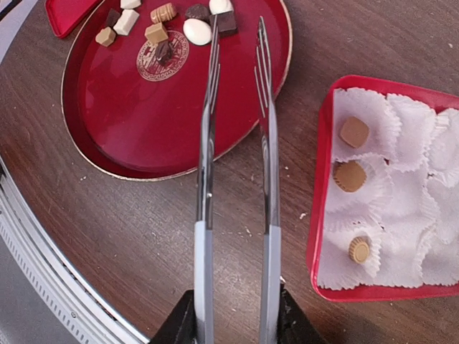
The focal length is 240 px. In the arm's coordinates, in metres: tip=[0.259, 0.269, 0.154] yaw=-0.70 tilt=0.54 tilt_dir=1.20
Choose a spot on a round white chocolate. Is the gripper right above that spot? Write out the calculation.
Round white chocolate: at (196, 30)
Going straight down, the gripper lands at: (237, 300)
Offset right in the picture ≈ -0.061 m
Offset up in the picture ≈ 0.218 m
Picture right, in the arm's axes = (cos(yaw), sin(yaw)) = (cos(-0.70), sin(-0.70)) = (0.765, -0.644)
Picture up, in the arm's axes = (-sin(yaw), cos(yaw)) = (0.644, 0.765)
Move = offset right · picture right + offset up · picture up = -0.061 · (0.765, -0.644) + 0.218 · (0.644, 0.765) = (0.094, 0.206) m
New position = tip + move = (0.259, 0.269) + (0.094, 0.206) = (0.353, 0.475) m
Distance to move = √(0.094² + 0.206²) = 0.226 m
Lined up (within 0.02 m)? 0.226 ≥ 0.02, so no
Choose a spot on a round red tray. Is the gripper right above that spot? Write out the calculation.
Round red tray: at (133, 110)
Going straight down, the gripper lands at: (237, 300)
Offset right in the picture ≈ -0.147 m
Offset up in the picture ≈ 0.142 m
Picture right, in the arm's axes = (cos(yaw), sin(yaw)) = (cos(-0.70), sin(-0.70)) = (0.765, -0.644)
Picture up, in the arm's axes = (-sin(yaw), cos(yaw)) = (0.644, 0.765)
Move = offset right · picture right + offset up · picture up = -0.147 · (0.765, -0.644) + 0.142 · (0.644, 0.765) = (-0.021, 0.203) m
New position = tip + move = (0.259, 0.269) + (-0.021, 0.203) = (0.238, 0.472) m
Distance to move = √((-0.021)² + 0.203²) = 0.204 m
Lined up (within 0.02 m)? 0.204 ≥ 0.02, so no
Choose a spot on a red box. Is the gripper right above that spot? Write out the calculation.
Red box: at (439, 100)
Going straight down, the gripper lands at: (237, 300)
Offset right in the picture ≈ 0.181 m
Offset up in the picture ≈ 0.124 m
Picture right, in the arm's axes = (cos(yaw), sin(yaw)) = (cos(-0.70), sin(-0.70)) = (0.765, -0.644)
Picture up, in the arm's axes = (-sin(yaw), cos(yaw)) = (0.644, 0.765)
Move = offset right · picture right + offset up · picture up = 0.181 · (0.765, -0.644) + 0.124 · (0.644, 0.765) = (0.218, -0.022) m
New position = tip + move = (0.259, 0.269) + (0.218, -0.022) = (0.477, 0.247) m
Distance to move = √(0.218² + (-0.022)²) = 0.219 m
Lined up (within 0.02 m)? 0.219 ≥ 0.02, so no
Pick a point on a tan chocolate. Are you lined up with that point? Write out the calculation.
Tan chocolate: at (354, 132)
Going straight down, the gripper lands at: (237, 300)
Offset right in the picture ≈ 0.091 m
Offset up in the picture ≈ 0.098 m
Picture right, in the arm's axes = (cos(yaw), sin(yaw)) = (cos(-0.70), sin(-0.70)) = (0.765, -0.644)
Picture up, in the arm's axes = (-sin(yaw), cos(yaw)) = (0.644, 0.765)
Move = offset right · picture right + offset up · picture up = 0.091 · (0.765, -0.644) + 0.098 · (0.644, 0.765) = (0.133, 0.016) m
New position = tip + move = (0.259, 0.269) + (0.133, 0.016) = (0.392, 0.285) m
Distance to move = √(0.133² + 0.016²) = 0.134 m
Lined up (within 0.02 m)? 0.134 ≥ 0.02, so no
